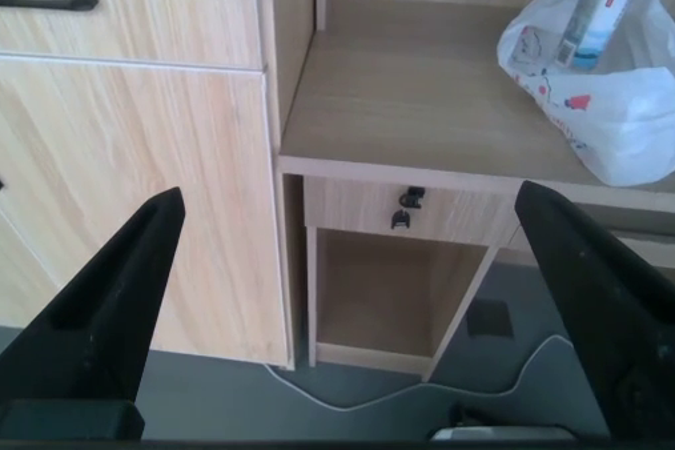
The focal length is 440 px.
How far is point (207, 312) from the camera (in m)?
0.805
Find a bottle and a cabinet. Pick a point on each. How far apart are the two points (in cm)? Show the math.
Bottle: at (586, 19), depth ~ 52.7 cm
Cabinet: at (81, 171), depth ~ 56.7 cm
Offset across the image ~ 65.4 cm
Depth offset = 56.7 - 52.7 = 4.0 cm
Distance = sqrt(offset across the image**2 + depth offset**2) = sqrt(65.4**2 + 4.0**2) = 65.5 cm
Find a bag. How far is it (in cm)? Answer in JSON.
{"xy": [627, 97], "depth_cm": 44.1}
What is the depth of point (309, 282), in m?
0.748
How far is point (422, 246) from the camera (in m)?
1.083
